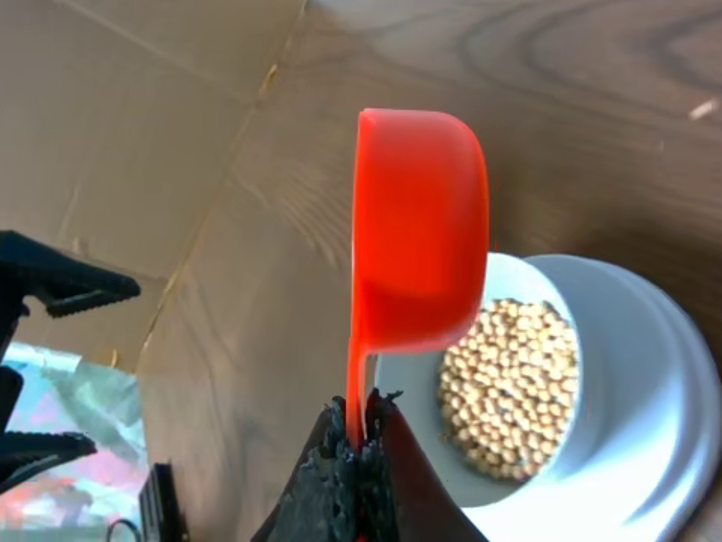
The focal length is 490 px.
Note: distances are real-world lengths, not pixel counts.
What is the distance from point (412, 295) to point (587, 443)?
0.152 m

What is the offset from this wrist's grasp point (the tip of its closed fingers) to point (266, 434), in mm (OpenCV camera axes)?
(-96, 137, 413)

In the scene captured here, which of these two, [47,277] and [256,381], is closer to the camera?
[47,277]

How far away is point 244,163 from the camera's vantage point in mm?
839

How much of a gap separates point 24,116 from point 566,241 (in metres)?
0.820

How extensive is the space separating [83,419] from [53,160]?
54.0cm

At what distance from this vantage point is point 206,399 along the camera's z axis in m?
0.651

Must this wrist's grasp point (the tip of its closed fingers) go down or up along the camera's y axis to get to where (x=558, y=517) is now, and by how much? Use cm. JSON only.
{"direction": "down", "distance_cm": 7.7}

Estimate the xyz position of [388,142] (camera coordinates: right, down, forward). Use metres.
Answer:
(0.006, -0.028, 0.106)

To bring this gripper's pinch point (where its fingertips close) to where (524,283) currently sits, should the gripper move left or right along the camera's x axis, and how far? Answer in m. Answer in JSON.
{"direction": "right", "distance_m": 0.084}

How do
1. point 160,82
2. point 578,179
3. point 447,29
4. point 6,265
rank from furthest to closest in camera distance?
point 160,82 > point 447,29 > point 578,179 > point 6,265

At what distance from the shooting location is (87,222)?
0.850 metres

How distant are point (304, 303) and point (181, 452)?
31.4 centimetres

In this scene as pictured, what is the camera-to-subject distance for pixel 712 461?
20.6cm

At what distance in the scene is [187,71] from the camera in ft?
2.696

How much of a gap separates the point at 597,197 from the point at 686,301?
3.28 inches

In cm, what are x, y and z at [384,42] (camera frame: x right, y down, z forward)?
(2.7, -27.2, 58.1)

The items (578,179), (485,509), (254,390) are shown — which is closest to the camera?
(485,509)

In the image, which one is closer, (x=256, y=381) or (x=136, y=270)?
(x=256, y=381)

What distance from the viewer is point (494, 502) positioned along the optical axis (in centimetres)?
21.4

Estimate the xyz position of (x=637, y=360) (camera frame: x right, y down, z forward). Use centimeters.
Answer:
(12.0, 3.9, 21.5)

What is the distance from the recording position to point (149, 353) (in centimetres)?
93.2

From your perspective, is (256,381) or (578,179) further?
(256,381)

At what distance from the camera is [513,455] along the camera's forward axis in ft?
0.786

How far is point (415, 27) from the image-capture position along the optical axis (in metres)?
0.536

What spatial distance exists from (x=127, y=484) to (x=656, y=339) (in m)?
1.195

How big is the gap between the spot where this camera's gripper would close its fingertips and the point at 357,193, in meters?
0.051
